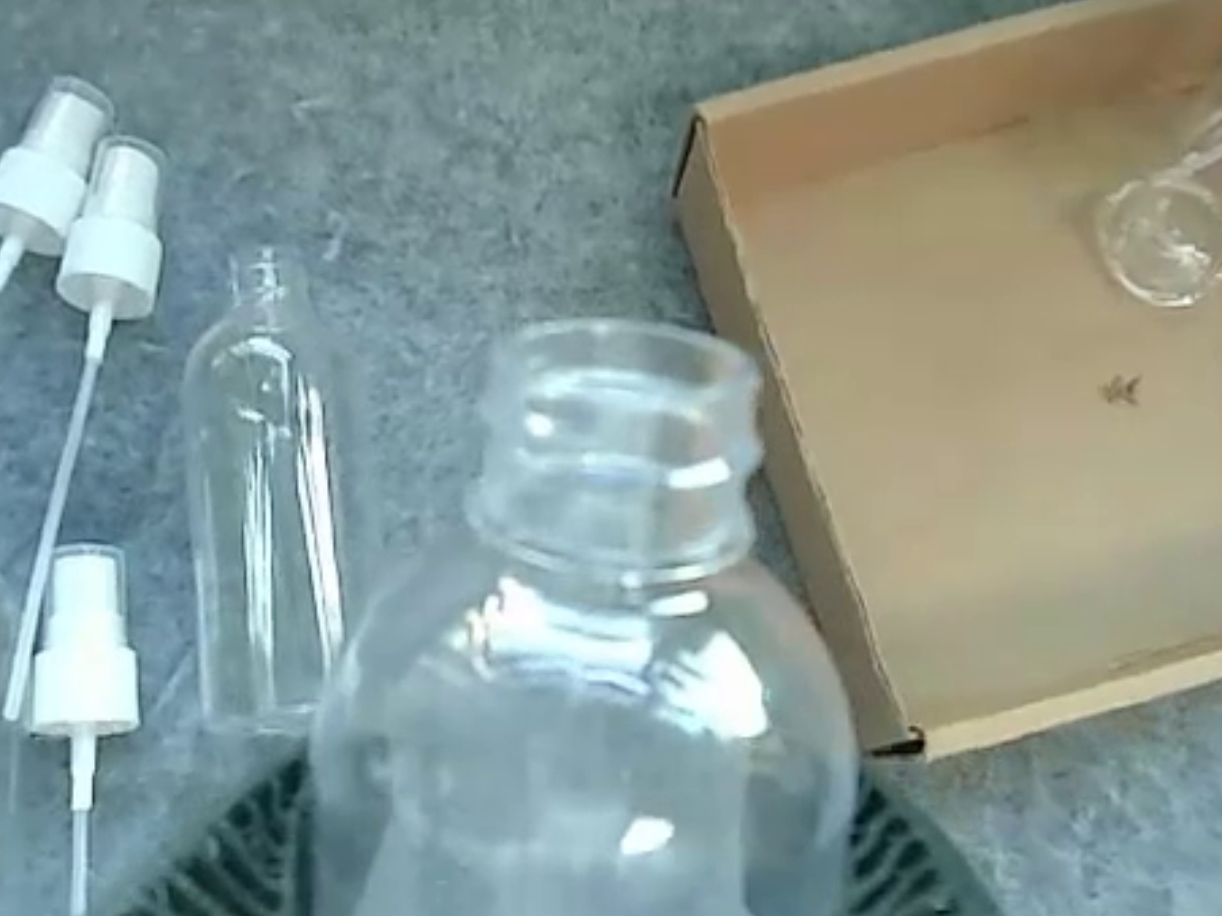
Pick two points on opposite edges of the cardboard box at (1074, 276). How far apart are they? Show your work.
Real size ≈ 15.5 cm
Opposite edges: (1005, 21), (1186, 688)
Size in pixels = √((1186 - 1005)² + (688 - 21)²) = 691 px
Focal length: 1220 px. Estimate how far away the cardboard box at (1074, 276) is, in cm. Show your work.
Depth = focal length × real size / size in pixels = 1220 × 15.5 / 691 = 27.4 cm
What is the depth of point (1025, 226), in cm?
31.4
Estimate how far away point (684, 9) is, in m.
0.333
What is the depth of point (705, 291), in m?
0.304
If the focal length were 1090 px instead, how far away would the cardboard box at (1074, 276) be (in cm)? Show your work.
Depth = focal length × real size / size in pixels = 1090 × 15.5 / 691 = 24.5 cm
